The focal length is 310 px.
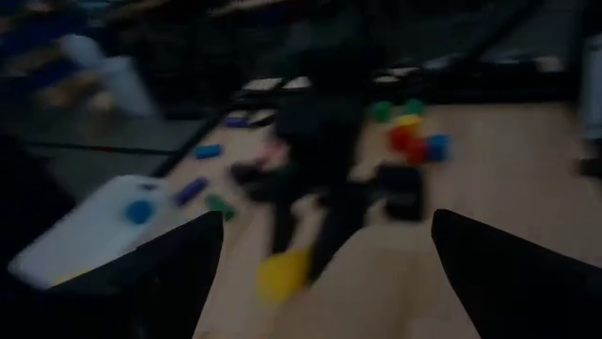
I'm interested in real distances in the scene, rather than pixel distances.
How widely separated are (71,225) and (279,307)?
0.371 meters

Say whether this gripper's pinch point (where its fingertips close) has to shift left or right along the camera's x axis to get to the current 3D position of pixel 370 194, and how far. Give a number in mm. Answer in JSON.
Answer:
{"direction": "right", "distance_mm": 46}

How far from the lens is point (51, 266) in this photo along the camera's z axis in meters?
0.457

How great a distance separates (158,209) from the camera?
47.4 cm

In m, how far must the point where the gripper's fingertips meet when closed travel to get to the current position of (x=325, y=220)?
0.140

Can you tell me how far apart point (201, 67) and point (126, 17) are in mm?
1267

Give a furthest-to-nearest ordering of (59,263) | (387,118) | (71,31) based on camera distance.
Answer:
1. (71,31)
2. (387,118)
3. (59,263)

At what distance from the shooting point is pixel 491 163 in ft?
1.500

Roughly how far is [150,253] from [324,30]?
268 millimetres

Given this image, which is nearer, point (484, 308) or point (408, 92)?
point (484, 308)

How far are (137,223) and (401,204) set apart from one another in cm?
48.4

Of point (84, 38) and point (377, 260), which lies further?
point (84, 38)

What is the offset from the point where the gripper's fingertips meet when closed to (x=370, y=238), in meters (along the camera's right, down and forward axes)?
(0.080, 0.070, 0.299)

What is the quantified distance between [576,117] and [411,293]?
41.7 centimetres

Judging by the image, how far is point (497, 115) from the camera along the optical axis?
0.541 m

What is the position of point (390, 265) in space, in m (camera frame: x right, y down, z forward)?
(0.107, 0.113, 0.371)

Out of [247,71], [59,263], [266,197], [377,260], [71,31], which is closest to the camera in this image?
[266,197]

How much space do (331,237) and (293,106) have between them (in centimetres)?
11.1

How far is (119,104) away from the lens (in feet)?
11.357

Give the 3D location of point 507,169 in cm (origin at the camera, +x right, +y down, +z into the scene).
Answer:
(29.8, -0.3, 44.0)

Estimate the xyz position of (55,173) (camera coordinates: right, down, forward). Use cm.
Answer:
(-241.6, 1.4, 293.3)

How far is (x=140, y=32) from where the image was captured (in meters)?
3.220

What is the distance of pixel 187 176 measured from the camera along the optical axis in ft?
2.115

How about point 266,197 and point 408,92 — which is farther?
point 408,92

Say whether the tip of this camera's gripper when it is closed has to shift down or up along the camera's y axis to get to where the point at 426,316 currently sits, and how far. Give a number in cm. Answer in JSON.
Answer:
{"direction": "down", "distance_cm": 13.2}

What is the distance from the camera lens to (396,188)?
238 millimetres

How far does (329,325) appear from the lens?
335mm
